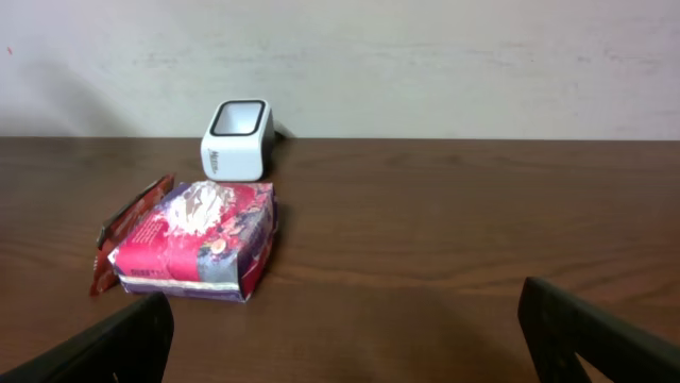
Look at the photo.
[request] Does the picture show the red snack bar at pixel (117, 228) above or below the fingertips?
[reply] Above.
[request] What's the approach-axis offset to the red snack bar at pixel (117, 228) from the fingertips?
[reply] Approximately 237 mm.
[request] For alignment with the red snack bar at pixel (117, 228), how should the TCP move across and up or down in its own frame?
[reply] 232 mm to the left / 114 mm down.
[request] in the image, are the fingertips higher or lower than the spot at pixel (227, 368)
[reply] Higher.
